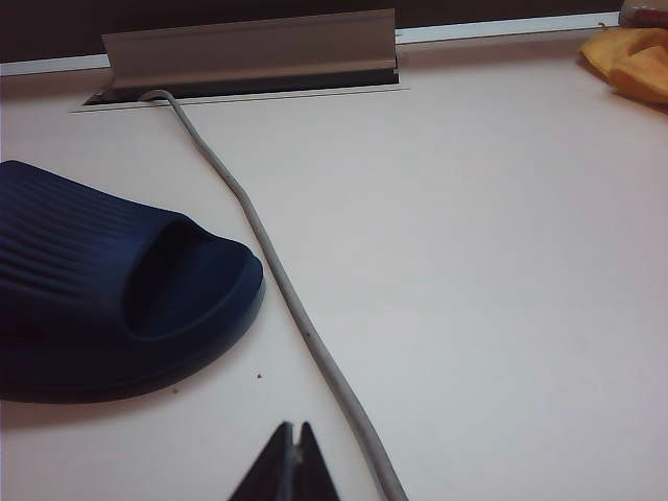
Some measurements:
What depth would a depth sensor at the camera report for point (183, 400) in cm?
23.7

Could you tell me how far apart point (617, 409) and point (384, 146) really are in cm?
28.5

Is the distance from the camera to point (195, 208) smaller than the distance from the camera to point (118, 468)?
No.

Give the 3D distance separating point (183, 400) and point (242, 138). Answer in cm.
29.9

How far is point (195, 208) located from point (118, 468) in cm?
21.0

